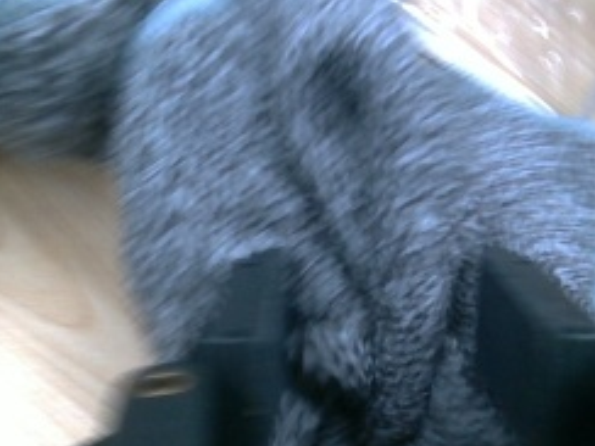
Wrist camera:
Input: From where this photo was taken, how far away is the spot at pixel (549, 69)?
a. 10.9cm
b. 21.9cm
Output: b
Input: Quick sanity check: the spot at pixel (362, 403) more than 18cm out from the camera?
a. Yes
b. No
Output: b
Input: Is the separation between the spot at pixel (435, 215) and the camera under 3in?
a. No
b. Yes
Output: a
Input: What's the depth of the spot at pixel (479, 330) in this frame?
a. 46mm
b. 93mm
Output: b
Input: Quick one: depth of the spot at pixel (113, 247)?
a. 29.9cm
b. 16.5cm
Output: b
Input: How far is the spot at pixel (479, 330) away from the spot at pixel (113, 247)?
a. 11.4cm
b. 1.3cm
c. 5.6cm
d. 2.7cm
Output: a
